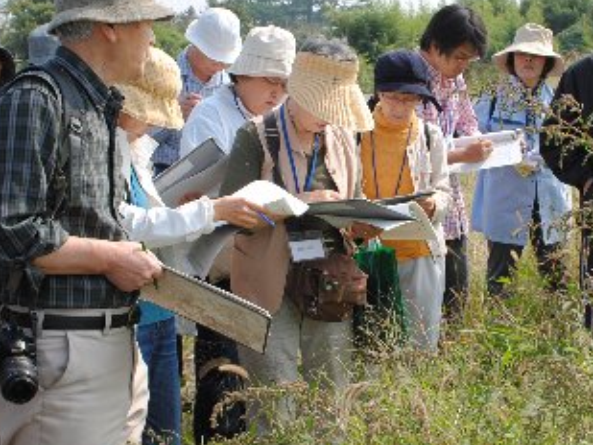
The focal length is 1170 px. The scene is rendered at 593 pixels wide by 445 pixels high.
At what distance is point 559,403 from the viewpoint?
89.9 inches

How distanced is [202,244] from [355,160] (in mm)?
764

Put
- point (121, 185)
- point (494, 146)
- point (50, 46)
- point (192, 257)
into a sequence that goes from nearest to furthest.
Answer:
point (121, 185), point (192, 257), point (50, 46), point (494, 146)

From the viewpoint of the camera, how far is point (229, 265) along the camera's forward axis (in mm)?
4113

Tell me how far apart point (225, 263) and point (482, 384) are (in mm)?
1001

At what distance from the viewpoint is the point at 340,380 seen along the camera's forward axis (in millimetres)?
4134

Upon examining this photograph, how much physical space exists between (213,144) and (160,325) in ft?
2.22

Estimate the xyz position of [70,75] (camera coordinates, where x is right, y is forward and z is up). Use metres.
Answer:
(-0.57, 2.94, 0.37)

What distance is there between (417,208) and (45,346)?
177 cm

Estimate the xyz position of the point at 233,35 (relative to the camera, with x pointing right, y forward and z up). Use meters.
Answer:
(-0.33, 6.01, 0.96)

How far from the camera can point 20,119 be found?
2.75 m

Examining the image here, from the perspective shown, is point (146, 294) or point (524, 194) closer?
point (146, 294)

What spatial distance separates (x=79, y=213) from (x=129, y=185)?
561 millimetres

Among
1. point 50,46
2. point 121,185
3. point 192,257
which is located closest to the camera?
point 121,185

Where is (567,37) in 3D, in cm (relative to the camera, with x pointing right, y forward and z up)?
(522, 2224, 357)

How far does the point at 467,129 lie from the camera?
603cm

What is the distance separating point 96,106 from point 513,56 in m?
3.90

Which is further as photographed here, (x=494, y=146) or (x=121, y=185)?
(x=494, y=146)

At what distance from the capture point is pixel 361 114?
416cm

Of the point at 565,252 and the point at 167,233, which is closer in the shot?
the point at 167,233

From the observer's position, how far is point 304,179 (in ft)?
13.6

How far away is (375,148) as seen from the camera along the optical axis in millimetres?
4709

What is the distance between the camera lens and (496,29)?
2516cm
